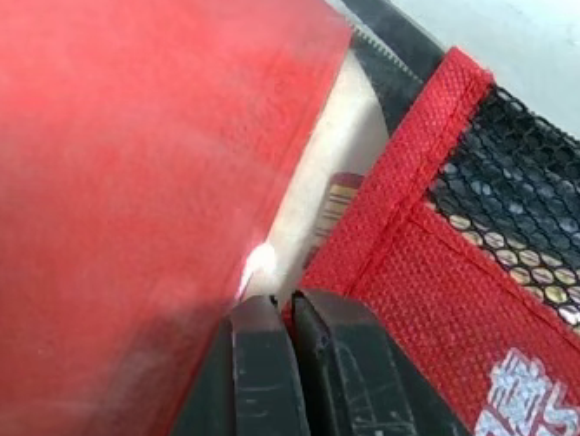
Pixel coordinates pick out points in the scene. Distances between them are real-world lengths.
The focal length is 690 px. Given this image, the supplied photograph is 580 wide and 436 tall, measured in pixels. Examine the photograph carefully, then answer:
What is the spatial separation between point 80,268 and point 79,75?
37 mm

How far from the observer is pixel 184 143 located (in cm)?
11.7

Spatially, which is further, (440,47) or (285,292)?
(440,47)

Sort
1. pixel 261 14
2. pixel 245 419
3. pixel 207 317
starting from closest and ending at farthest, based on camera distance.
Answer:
pixel 245 419
pixel 207 317
pixel 261 14

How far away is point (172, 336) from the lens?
0.323ft

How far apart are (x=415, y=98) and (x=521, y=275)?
1.63 inches

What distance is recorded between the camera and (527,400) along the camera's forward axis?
11.4 cm

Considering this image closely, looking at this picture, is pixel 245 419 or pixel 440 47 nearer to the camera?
pixel 245 419

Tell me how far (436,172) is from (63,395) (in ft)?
0.246

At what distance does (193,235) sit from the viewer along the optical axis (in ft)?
0.355

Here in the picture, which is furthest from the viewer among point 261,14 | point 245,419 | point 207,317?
point 261,14

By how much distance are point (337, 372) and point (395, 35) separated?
0.322ft

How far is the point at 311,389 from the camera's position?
0.076 m

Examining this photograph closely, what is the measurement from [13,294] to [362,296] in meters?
0.053

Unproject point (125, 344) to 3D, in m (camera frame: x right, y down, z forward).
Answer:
(-0.023, 0.018, 0.095)

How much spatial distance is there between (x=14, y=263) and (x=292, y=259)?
0.044 meters

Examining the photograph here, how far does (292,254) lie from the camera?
0.376 ft

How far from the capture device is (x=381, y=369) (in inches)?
2.98

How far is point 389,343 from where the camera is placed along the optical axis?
82 millimetres

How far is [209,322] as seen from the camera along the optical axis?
10.2cm

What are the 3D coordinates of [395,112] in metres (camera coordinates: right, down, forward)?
(0.020, -0.021, 0.138)

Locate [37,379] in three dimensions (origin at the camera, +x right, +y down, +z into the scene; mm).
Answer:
(-34, 22, 88)
